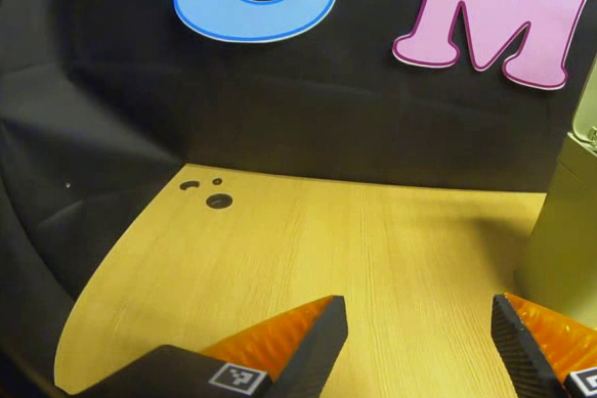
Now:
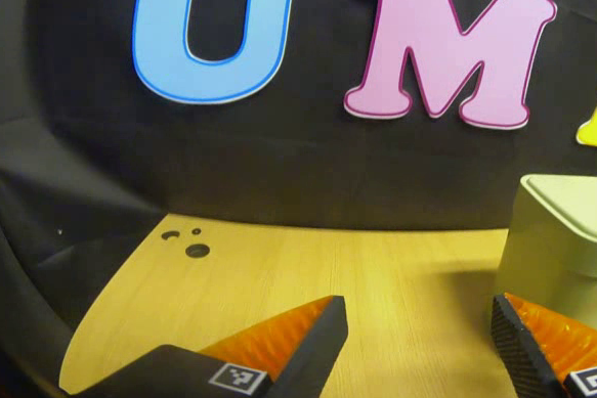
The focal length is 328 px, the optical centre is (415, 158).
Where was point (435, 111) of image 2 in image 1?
[481, 64]
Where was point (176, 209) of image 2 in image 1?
[197, 158]
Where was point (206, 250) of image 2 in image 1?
[228, 200]
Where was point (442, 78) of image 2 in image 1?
[490, 34]
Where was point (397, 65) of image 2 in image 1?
[449, 17]
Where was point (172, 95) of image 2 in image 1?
[212, 33]
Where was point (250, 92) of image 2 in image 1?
[297, 32]
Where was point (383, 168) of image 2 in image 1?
[423, 120]
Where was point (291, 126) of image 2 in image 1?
[335, 71]
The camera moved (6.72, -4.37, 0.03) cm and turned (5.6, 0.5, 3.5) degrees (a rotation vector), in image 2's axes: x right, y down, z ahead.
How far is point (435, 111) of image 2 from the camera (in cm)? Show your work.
Match in image 1: (481, 64)
Lens distortion: too large to triangulate
Depth ≈ 58.5 cm
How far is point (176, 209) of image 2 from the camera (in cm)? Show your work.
Match in image 1: (197, 158)
Lens distortion: too large to triangulate
Depth ≈ 60.5 cm
